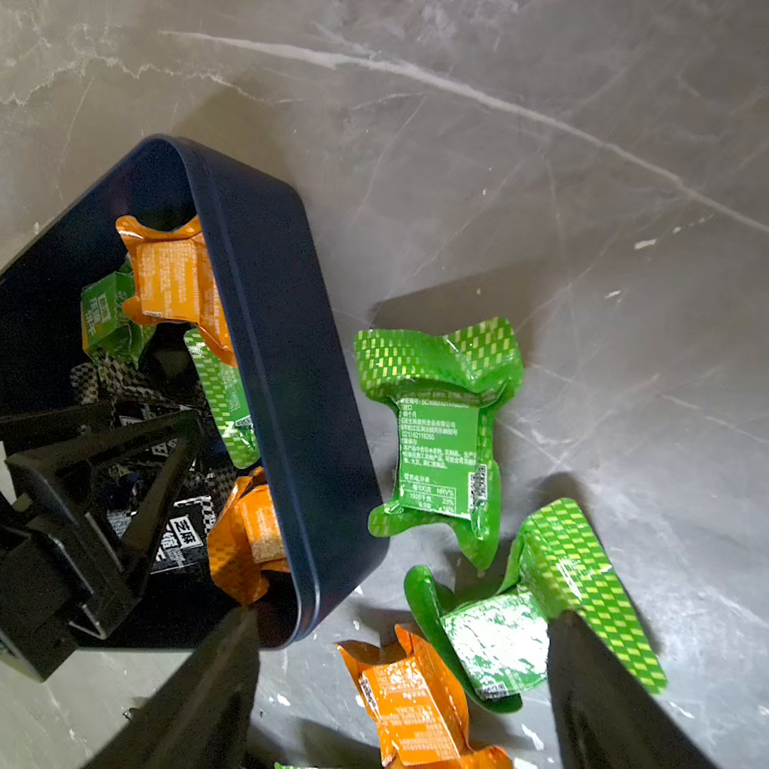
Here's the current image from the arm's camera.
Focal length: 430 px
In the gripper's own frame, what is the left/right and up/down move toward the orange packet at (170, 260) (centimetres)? Move the gripper 10.1 centimetres left and 4.9 centimetres up.
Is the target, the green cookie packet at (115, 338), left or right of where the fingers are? left
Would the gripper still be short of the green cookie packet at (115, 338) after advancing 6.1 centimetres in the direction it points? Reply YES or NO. YES
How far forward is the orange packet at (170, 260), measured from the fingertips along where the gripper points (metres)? 0.133 metres or so.
